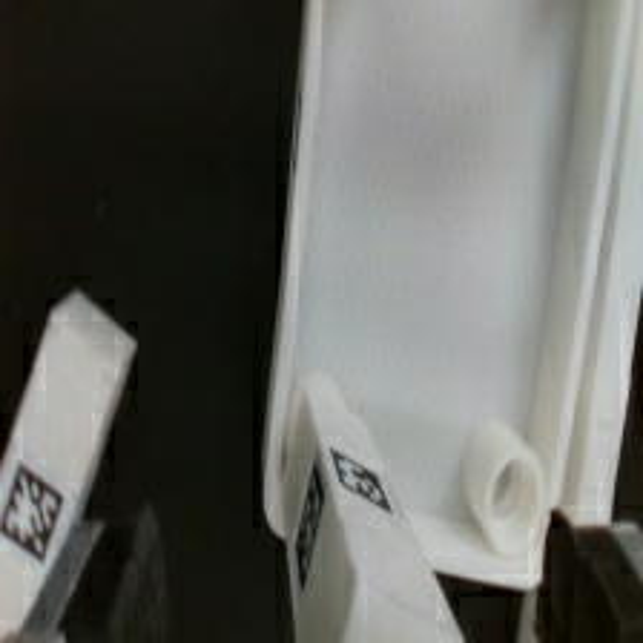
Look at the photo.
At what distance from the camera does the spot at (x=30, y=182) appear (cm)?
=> 20.8
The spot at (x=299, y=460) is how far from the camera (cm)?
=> 18.8
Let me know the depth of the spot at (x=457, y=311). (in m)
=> 0.245
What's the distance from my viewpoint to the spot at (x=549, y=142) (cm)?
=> 24.3
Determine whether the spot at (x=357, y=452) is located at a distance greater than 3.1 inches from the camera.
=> yes
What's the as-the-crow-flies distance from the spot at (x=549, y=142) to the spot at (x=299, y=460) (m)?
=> 0.165
